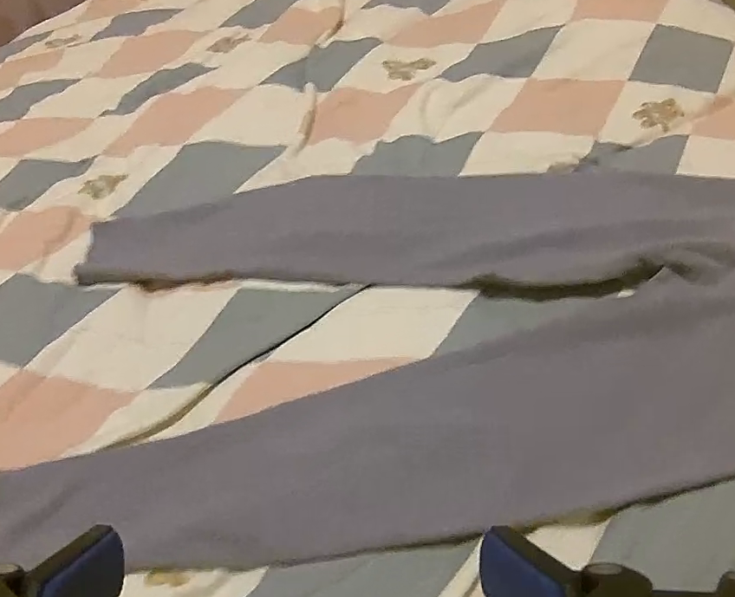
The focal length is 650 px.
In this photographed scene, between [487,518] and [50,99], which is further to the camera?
[50,99]

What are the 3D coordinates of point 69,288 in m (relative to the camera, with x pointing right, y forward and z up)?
(-0.322, 0.654, 0.017)

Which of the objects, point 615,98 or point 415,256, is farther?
point 615,98

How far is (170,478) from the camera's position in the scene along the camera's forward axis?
48.9cm

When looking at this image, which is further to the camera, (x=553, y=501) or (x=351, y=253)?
(x=351, y=253)

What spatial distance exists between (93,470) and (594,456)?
40.6 cm

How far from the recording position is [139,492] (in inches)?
18.96

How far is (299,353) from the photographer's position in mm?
567

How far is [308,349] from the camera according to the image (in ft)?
1.861

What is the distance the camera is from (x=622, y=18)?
33.59 inches

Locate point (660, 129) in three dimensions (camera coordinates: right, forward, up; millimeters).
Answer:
(380, 762, 226)

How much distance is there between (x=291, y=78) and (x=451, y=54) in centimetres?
23.2

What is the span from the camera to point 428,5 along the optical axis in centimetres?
101.7

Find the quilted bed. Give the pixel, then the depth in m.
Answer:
[316, 87], 0.852 m

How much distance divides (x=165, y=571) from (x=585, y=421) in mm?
342

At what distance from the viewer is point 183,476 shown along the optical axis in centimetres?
48.9

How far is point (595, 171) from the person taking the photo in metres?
0.706

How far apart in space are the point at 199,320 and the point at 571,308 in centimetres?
35.2
